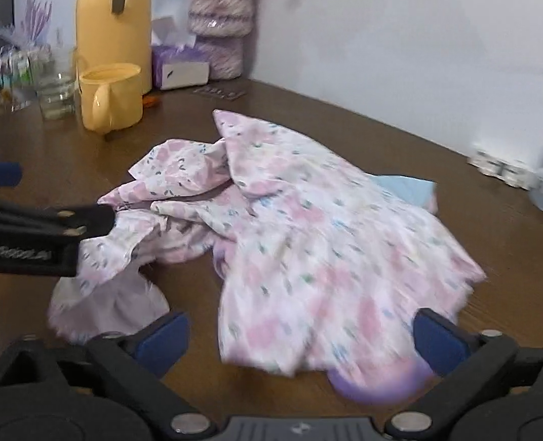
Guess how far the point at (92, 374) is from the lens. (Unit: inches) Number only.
3.1
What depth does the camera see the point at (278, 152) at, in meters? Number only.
0.303
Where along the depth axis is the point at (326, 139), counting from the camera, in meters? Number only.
0.521
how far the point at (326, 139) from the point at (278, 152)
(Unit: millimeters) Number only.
237
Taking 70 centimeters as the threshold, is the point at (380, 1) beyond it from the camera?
nope
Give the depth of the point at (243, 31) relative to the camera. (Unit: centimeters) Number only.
68.6
